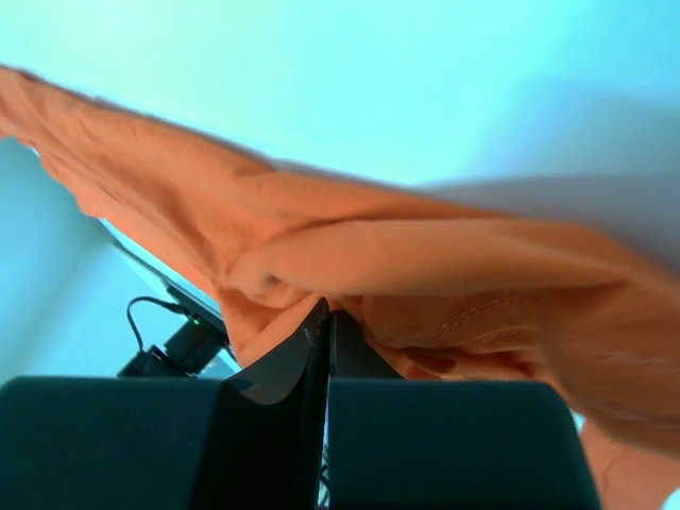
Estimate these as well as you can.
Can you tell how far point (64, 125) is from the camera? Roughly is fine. 24 cm from the camera.
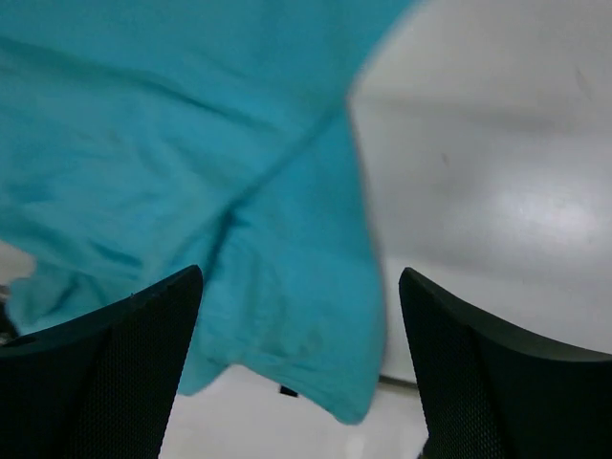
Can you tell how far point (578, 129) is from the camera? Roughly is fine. 19 cm from the camera.
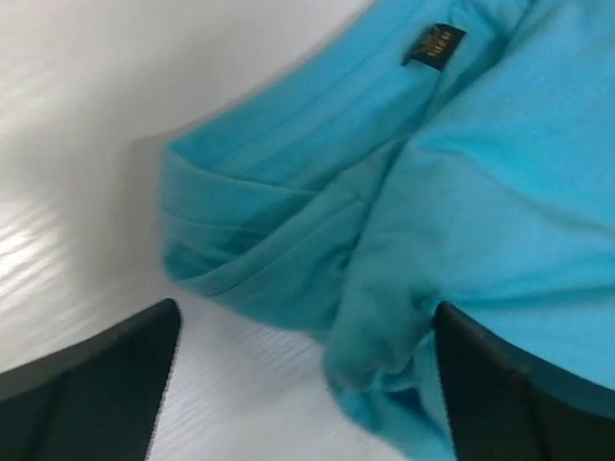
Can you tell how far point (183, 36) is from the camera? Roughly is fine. 16 cm from the camera.
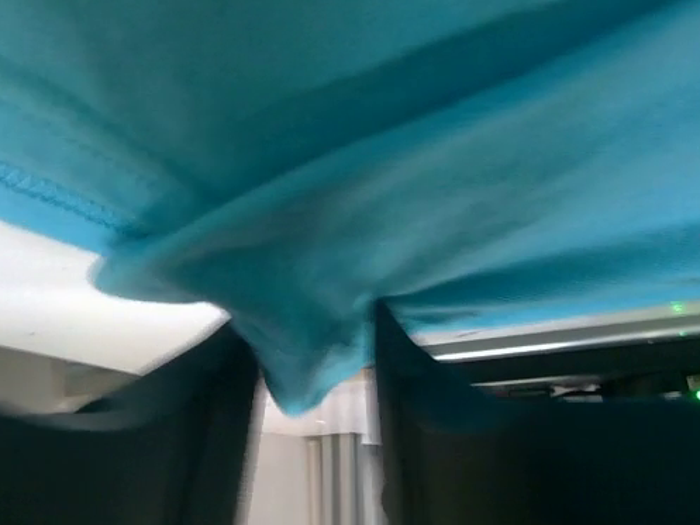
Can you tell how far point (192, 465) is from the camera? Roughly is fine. 8 cm from the camera.
